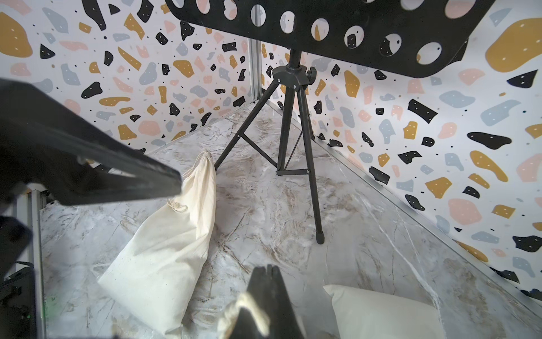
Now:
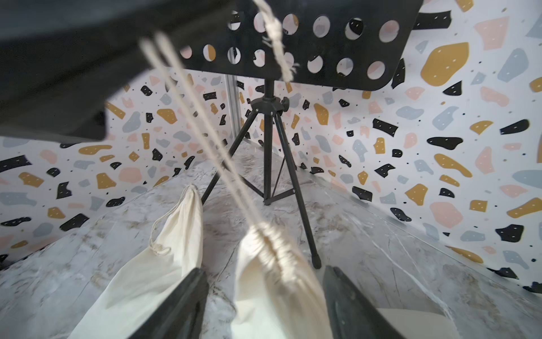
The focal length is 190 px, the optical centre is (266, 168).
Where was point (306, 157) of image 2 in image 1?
[326, 128]
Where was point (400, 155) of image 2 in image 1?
[431, 144]
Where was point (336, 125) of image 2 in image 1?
[366, 99]
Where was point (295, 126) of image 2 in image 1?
[319, 92]
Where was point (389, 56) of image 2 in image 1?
[451, 37]
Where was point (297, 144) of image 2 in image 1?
[319, 113]
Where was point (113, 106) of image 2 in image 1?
[129, 55]
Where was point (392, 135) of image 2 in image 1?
[428, 121]
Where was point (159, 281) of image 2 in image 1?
[177, 238]
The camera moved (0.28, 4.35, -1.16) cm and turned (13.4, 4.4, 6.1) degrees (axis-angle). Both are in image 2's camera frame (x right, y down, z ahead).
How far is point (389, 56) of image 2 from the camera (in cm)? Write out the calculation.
Same point in image 1: (451, 37)
Lens distortion: small, but non-square pixels can throw off triangulation
Depth by eye ~ 25.6 cm
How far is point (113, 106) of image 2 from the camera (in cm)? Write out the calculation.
Same point in image 1: (129, 55)
Lens distortion: small, but non-square pixels can throw off triangulation
Depth by eye ~ 50.3 cm
